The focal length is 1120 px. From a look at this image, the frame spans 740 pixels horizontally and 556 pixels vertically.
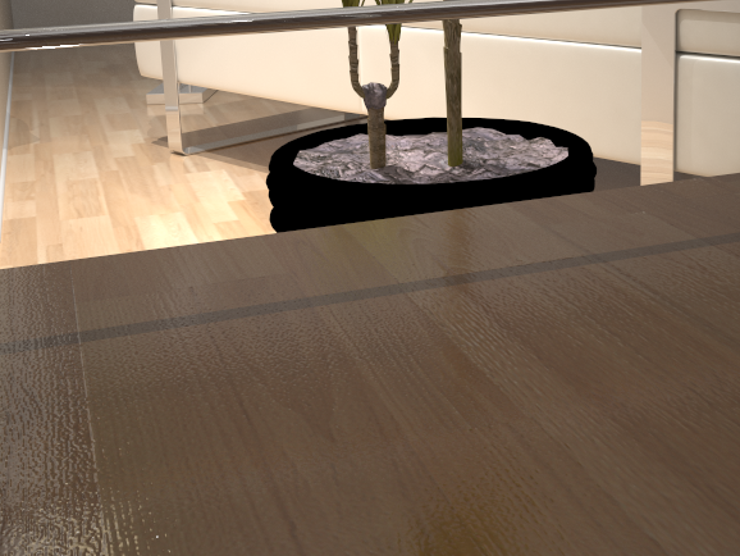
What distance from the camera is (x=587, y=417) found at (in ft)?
1.27

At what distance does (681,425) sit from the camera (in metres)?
0.38

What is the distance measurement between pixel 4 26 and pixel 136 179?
6.07ft

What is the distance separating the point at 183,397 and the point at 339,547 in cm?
12

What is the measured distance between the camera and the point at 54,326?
0.49 m

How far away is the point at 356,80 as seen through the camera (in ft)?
4.02

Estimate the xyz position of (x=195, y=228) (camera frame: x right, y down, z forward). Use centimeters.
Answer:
(-34, -10, 222)

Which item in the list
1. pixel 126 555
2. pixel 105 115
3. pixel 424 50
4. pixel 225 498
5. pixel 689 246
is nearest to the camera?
pixel 126 555

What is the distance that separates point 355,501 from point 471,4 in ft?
0.99

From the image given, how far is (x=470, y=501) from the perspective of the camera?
34cm

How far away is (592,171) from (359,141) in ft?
1.01

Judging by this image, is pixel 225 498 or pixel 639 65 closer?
pixel 225 498

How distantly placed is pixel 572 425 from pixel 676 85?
1.41 metres

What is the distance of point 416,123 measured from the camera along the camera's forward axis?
1.44 meters

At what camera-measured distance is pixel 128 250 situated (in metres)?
2.10

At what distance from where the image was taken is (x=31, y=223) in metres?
2.30

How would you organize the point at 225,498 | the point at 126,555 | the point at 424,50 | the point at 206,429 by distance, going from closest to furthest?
the point at 126,555
the point at 225,498
the point at 206,429
the point at 424,50

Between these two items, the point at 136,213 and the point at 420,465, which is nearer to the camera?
the point at 420,465

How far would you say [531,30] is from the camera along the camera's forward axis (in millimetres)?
1872

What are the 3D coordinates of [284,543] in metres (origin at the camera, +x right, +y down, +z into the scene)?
(-0.02, 0.07, 0.33)

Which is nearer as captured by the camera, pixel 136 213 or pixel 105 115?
pixel 136 213

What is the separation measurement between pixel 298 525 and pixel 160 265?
10.0 inches

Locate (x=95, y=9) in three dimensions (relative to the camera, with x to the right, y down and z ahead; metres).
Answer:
(-1.42, -1.39, 5.76)
